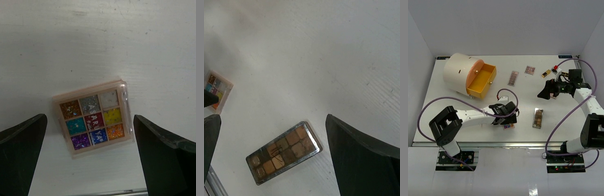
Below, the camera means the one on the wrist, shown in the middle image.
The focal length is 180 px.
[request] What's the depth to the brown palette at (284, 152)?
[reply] 29.5 cm
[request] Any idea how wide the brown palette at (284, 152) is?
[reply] 5.2 cm
